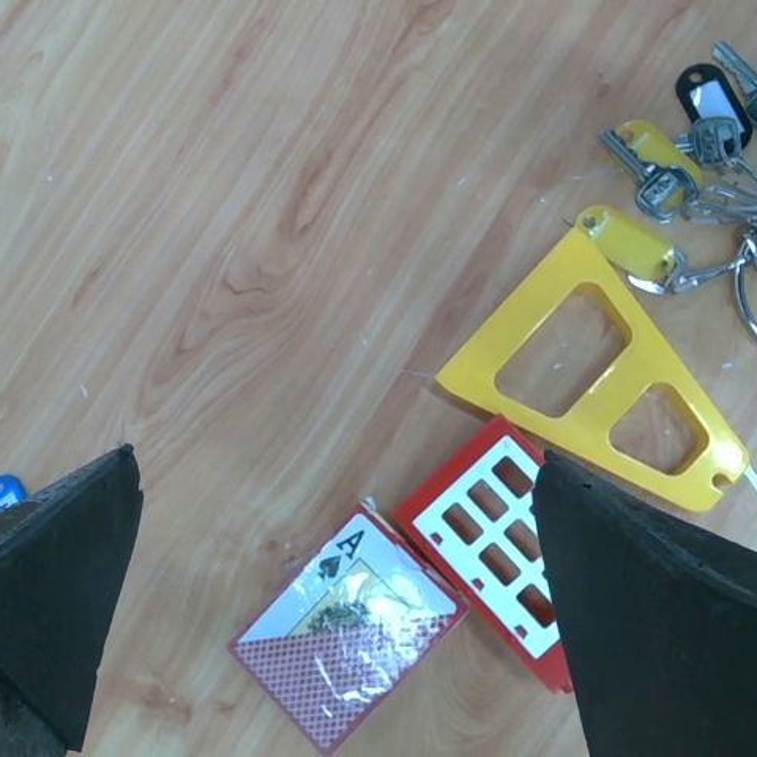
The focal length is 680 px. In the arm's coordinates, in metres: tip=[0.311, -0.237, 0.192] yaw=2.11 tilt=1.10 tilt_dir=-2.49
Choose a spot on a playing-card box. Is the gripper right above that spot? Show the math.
Playing-card box: at (347, 630)
Where the gripper would land: (409, 493)
Error right in the image: about -0.029 m
Error up in the image: about -0.057 m
Image right, in the arm's axes = (cos(yaw), sin(yaw)) = (cos(2.11), sin(2.11)) = (-0.513, 0.858)
Image up, in the arm's axes = (-sin(yaw), cos(yaw)) = (-0.858, -0.513)
Move = error right * image right + error up * image up = -0.029 * (-0.513, 0.858) + (-0.057) * (-0.858, -0.513) = (0.064, 0.004) m
Goal = tip + move = (0.311, -0.237) + (0.064, 0.004) = (0.375, -0.233) m
Distance to move = sqrt(0.064^2 + 0.004^2) = 0.064 m
Lined up (within 0.02 m)? 0.064 >= 0.02, so no
